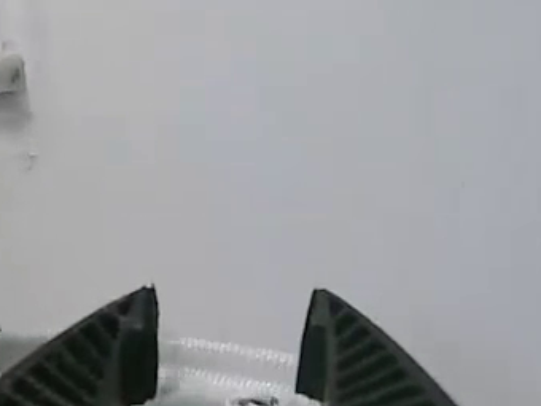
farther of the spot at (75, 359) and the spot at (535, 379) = spot at (535, 379)
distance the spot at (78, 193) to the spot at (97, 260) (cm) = 6
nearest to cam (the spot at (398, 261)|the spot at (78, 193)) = spot at (398, 261)
